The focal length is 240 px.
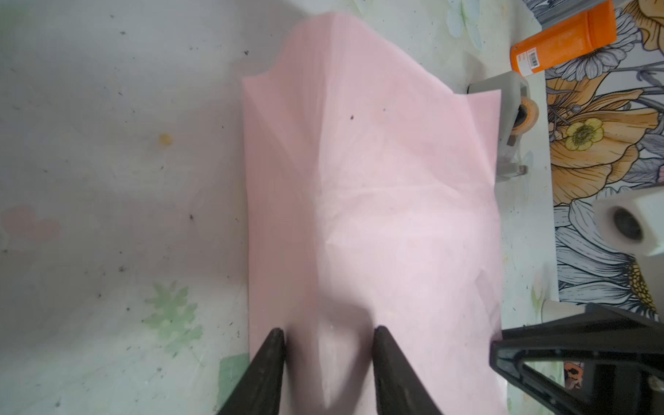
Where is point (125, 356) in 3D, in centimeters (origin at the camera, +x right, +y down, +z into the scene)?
(-9.4, 6.4, 11.2)

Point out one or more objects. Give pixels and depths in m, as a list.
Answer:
- orange bottle [564, 39]: 0.346 m
- grey tape dispenser [513, 106]: 0.275 m

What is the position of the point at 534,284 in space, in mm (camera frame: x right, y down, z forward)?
(341, 121, 419)

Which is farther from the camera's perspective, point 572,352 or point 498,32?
point 498,32

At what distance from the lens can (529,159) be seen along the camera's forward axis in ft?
1.414

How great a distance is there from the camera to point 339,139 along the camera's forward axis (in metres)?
0.079

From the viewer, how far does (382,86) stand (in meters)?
0.089

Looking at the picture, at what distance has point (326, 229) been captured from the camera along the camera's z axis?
0.080 m

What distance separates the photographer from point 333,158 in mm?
79

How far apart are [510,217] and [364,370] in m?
0.389

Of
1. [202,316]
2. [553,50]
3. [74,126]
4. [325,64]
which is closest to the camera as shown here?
[325,64]

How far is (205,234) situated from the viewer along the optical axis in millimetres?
132

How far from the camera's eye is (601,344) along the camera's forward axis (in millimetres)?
131

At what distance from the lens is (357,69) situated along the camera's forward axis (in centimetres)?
8.2

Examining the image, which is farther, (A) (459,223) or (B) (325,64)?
(A) (459,223)

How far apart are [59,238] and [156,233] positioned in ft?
0.109

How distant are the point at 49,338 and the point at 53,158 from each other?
0.224 ft

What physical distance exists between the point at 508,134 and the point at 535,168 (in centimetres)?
23.8
